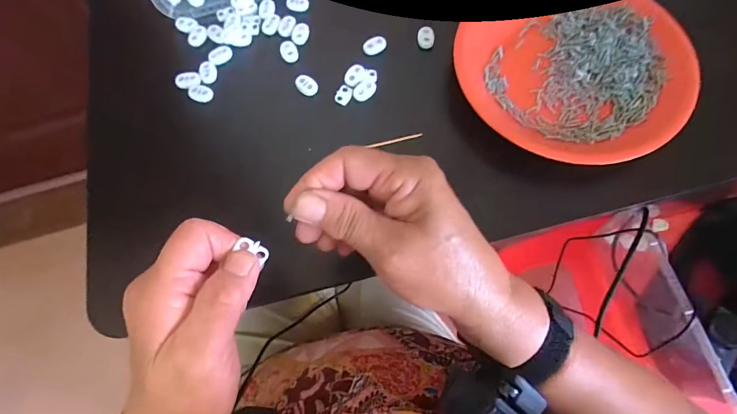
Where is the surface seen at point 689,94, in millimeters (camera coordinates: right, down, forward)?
(257, -90, 302)

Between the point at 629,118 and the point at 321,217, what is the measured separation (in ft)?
0.926

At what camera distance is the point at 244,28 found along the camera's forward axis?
1.212ft

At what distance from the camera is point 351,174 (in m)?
0.198

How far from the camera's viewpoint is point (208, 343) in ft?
0.559

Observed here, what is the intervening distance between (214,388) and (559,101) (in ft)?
1.099

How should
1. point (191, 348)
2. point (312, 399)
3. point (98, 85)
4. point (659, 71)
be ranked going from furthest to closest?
1. point (98, 85)
2. point (659, 71)
3. point (312, 399)
4. point (191, 348)

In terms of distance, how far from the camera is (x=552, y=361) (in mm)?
216

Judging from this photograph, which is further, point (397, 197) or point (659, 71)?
point (659, 71)

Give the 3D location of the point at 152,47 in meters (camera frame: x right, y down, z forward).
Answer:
(-0.323, -0.239, 0.565)

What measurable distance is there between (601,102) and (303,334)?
1.287 feet

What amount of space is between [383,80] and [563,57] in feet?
0.542

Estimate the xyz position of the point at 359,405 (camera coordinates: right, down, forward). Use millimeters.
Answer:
(-6, 140, 267)

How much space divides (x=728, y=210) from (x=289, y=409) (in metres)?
0.677

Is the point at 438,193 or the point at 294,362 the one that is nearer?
the point at 438,193

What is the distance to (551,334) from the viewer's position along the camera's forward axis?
21.3cm

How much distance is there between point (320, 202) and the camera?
0.195 metres

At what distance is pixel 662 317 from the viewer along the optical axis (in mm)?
501

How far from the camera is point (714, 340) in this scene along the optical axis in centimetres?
48.0

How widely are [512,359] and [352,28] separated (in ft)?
1.004

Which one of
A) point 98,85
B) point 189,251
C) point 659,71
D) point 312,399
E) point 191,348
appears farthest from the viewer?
point 98,85

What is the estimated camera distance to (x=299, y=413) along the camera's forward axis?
0.919 feet

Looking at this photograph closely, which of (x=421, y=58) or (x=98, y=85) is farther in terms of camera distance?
(x=98, y=85)
